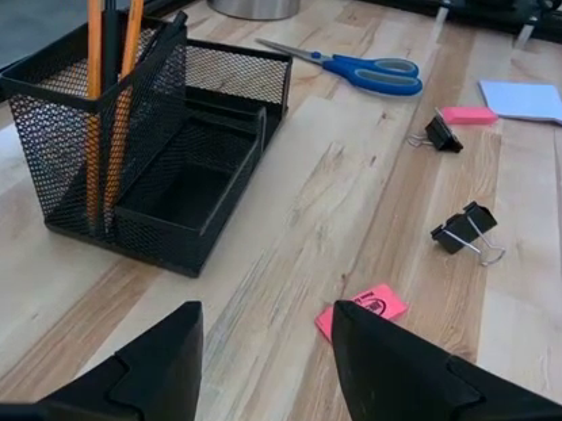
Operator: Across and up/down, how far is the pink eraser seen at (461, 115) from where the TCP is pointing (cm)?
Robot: 20 centimeters to the right and 3 centimeters up.
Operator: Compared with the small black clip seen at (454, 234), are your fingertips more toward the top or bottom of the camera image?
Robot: Bottom.
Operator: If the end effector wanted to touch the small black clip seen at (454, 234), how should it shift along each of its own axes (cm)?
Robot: 13 centimeters to the right, 3 centimeters down and 16 centimeters forward.
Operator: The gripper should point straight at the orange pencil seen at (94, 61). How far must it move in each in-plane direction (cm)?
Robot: 9 centimeters to the left and 7 centimeters up.
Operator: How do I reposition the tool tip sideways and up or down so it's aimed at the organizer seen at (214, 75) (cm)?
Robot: 3 centimeters to the left and 7 centimeters up.
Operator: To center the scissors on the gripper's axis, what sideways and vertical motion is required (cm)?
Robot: 14 centimeters to the right and 7 centimeters up.
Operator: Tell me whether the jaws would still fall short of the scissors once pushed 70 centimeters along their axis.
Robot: No.
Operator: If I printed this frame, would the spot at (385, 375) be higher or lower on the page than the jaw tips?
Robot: Lower.
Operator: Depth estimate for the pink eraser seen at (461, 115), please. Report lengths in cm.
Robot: Approximately 40 centimeters.
